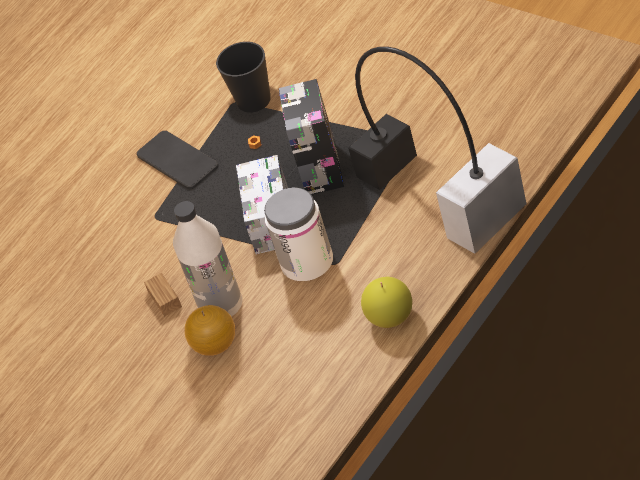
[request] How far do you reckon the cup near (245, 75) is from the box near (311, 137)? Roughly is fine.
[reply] about 0.2 metres
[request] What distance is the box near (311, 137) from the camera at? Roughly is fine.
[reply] about 3.0 metres
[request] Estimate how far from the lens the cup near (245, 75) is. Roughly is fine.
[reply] about 3.2 metres
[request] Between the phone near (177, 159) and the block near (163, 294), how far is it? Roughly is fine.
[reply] about 0.3 metres
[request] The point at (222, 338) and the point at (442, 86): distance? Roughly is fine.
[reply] about 0.5 metres
